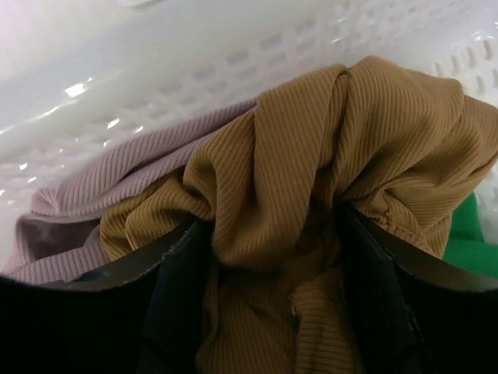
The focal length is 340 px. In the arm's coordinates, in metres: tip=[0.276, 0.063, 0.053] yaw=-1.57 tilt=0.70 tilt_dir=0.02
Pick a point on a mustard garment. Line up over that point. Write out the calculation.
Mustard garment: at (383, 138)
Spot straight below the gripper: (277, 213)
Error right in the image ≈ 0.034 m
Error up in the image ≈ 0.035 m
Image right, in the arm's axes = (cos(yaw), sin(yaw)) = (cos(-1.57), sin(-1.57)) = (0.001, -1.000)
Image up, in the arm's axes = (-sin(yaw), cos(yaw)) = (1.000, 0.001)
Move = error right × image right + error up × image up = 0.034 × (0.001, -1.000) + 0.035 × (1.000, 0.001) = (0.035, -0.034) m
Target = tip + move = (0.276, 0.063) + (0.035, -0.034) = (0.311, 0.029) m
Length of the move = √(0.035² + (-0.034)²) = 0.049 m
Lined up before the move (within 0.02 m)? 0.049 ≥ 0.02, so no
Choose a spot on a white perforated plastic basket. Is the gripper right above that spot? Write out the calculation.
White perforated plastic basket: at (470, 18)
Spot straight below the gripper: (277, 213)
Error right in the image ≈ 0.094 m
Error up in the image ≈ 0.088 m
Image right, in the arm's axes = (cos(yaw), sin(yaw)) = (cos(-1.57), sin(-1.57)) = (0.001, -1.000)
Image up, in the arm's axes = (-sin(yaw), cos(yaw)) = (1.000, 0.001)
Move = error right × image right + error up × image up = 0.094 × (0.001, -1.000) + 0.088 × (1.000, 0.001) = (0.088, -0.094) m
Target = tip + move = (0.276, 0.063) + (0.088, -0.094) = (0.364, -0.031) m
Length of the move = √(0.088² + (-0.094)²) = 0.129 m
Lined up (within 0.02 m)? 0.129 ≥ 0.02, so no
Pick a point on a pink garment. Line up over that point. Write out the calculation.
Pink garment: at (54, 229)
Spot straight below the gripper: (277, 213)
Error right in the image ≈ -0.090 m
Error up in the image ≈ -0.003 m
Image right, in the arm's axes = (cos(yaw), sin(yaw)) = (cos(-1.57), sin(-1.57)) = (0.001, -1.000)
Image up, in the arm's axes = (-sin(yaw), cos(yaw)) = (1.000, 0.001)
Move = error right × image right + error up × image up = -0.090 × (0.001, -1.000) + (-0.003) × (1.000, 0.001) = (-0.003, 0.090) m
Target = tip + move = (0.276, 0.063) + (-0.003, 0.090) = (0.273, 0.153) m
Length of the move = √((-0.003)² + 0.090²) = 0.090 m
Lined up before the move (within 0.02 m)? 0.090 ≥ 0.02, so no
